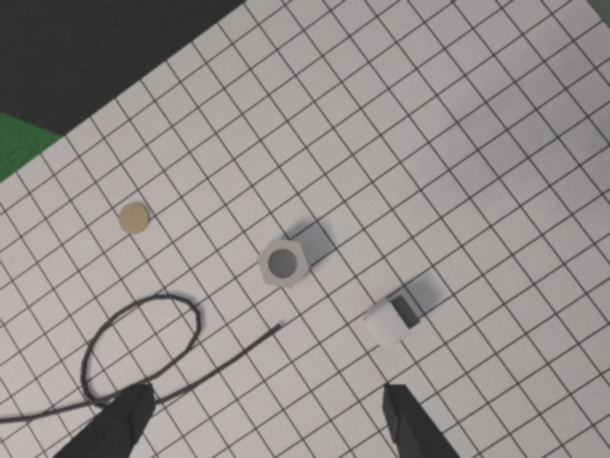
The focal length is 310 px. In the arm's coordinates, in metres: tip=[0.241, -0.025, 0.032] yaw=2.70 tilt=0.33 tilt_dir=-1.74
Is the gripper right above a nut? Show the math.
Nut: pixel (268, 264)
Going straight down, the gripper lands at: (297, 318)
Offset right in the image ~ -0.019 m
Offset up in the image ~ 0.041 m
Image right, in the arm's axes = (cos(yaw), sin(yaw)) = (cos(2.70), sin(2.70)) = (-0.904, 0.427)
Image up, in the arm's axes = (-sin(yaw), cos(yaw)) = (-0.427, -0.904)
Move = offset right * image right + offset up * image up = -0.019 * (-0.904, 0.427) + 0.041 * (-0.427, -0.904) = (0.000, -0.045) m
New position = tip + move = (0.241, -0.025) + (0.000, -0.045) = (0.241, -0.070) m
Length of the move = sqrt(0.000**2 + (-0.045)**2) = 0.045 m
Lined up (within 0.02 m)? 0.045 >= 0.02, so no
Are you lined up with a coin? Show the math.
Coin: pixel (134, 218)
Going straight down, the gripper lands at: (297, 318)
Offset right in the image ~ -0.126 m
Offset up in the image ~ 0.072 m
Image right, in the arm's axes = (cos(yaw), sin(yaw)) = (cos(2.70), sin(2.70)) = (-0.904, 0.427)
Image up, in the arm's axes = (-sin(yaw), cos(yaw)) = (-0.427, -0.904)
Move = offset right * image right + offset up * image up = -0.126 * (-0.904, 0.427) + 0.072 * (-0.427, -0.904) = (0.083, -0.119) m
New position = tip + move = (0.241, -0.025) + (0.083, -0.119) = (0.324, -0.144) m
Length of the move = sqrt(0.083**2 + (-0.119)**2) = 0.145 m
Lined up (within 0.02 m)? 0.145 >= 0.02, so no
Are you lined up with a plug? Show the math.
Plug: pixel (391, 321)
Going straight down, the gripper lands at: (297, 318)
Offset right in the image ~ 0.064 m
Offset up in the image ~ 0.005 m
Image right, in the arm's axes = (cos(yaw), sin(yaw)) = (cos(2.70), sin(2.70)) = (-0.904, 0.427)
Image up, in the arm's axes = (-sin(yaw), cos(yaw)) = (-0.427, -0.904)
Move = offset right * image right + offset up * image up = 0.064 * (-0.904, 0.427) + 0.005 * (-0.427, -0.904) = (-0.060, 0.023) m
New position = tip + move = (0.241, -0.025) + (-0.060, 0.023) = (0.181, -0.002) m
Length of the move = sqrt((-0.060)**2 + 0.023**2) = 0.064 m
Lined up (within 0.02 m)? 0.064 >= 0.02, so no
